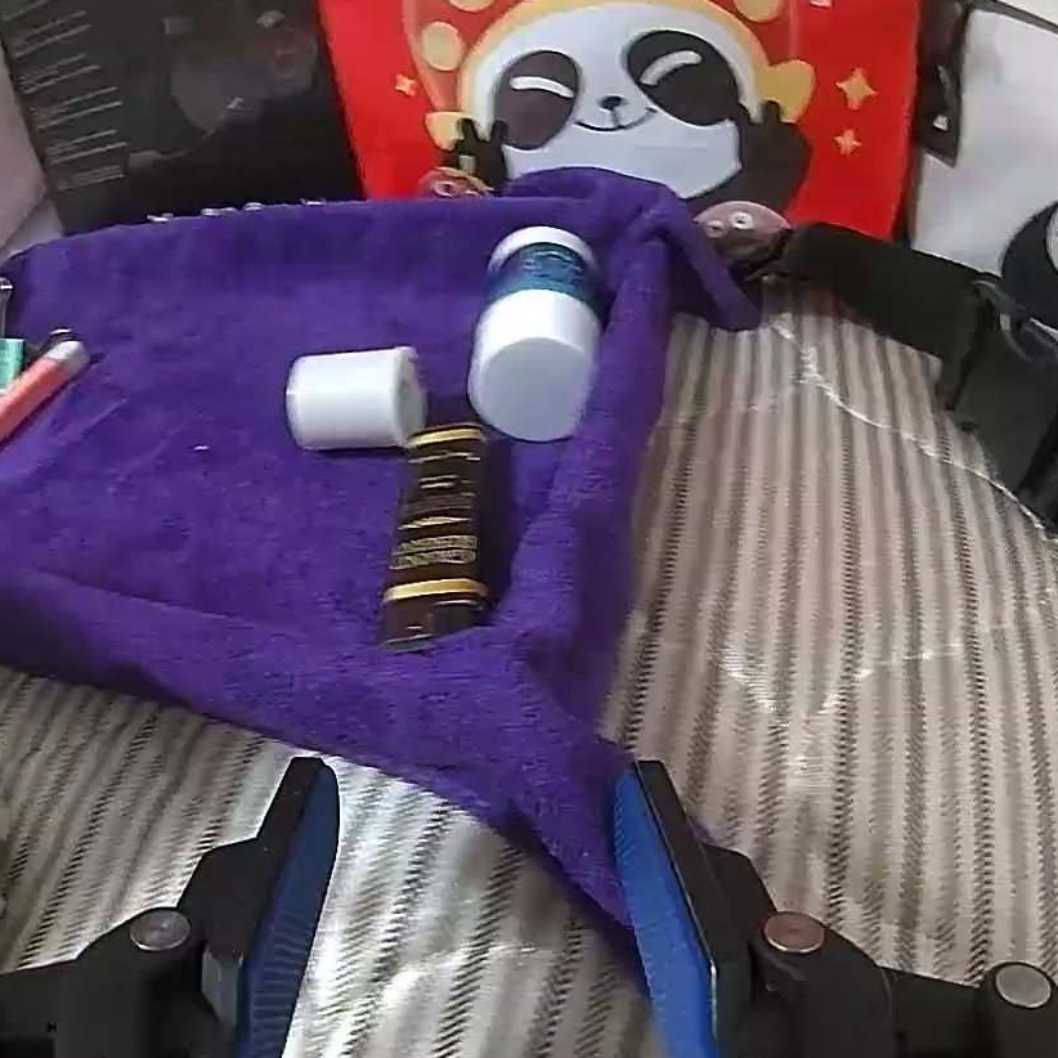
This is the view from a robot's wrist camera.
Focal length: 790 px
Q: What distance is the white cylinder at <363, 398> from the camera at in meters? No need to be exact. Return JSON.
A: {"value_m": 0.21}
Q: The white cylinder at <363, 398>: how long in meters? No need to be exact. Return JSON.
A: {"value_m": 0.04}
